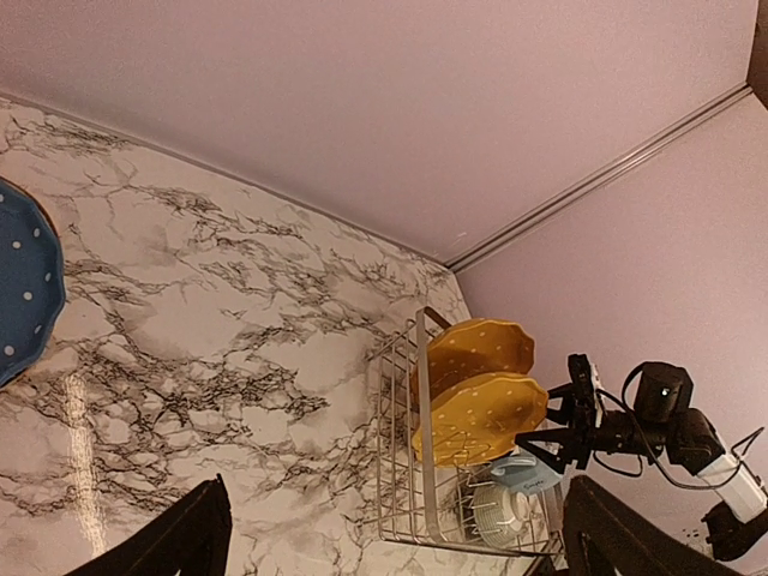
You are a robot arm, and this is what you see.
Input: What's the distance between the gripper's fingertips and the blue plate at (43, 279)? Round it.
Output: 31 cm
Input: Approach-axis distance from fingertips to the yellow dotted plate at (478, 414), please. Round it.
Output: 33 cm
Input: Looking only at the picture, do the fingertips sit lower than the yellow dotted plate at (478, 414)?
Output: yes
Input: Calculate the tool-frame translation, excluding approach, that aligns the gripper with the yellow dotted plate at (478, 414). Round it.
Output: 11 cm to the right / 26 cm down
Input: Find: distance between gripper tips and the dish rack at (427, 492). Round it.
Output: 30 cm
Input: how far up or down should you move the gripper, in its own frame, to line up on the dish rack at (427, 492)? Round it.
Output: 23 cm down
